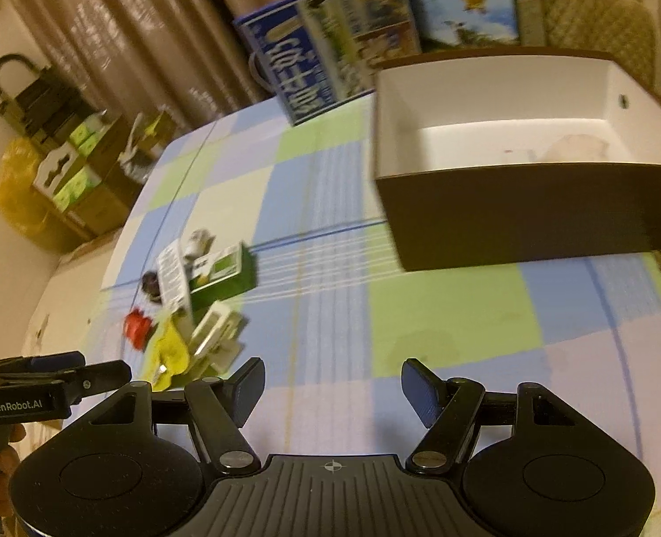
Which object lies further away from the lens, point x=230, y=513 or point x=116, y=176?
point x=116, y=176
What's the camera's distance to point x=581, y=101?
around 13 inches
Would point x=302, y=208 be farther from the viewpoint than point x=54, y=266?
no
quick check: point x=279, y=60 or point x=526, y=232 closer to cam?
point x=526, y=232
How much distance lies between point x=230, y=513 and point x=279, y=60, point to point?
around 22 inches
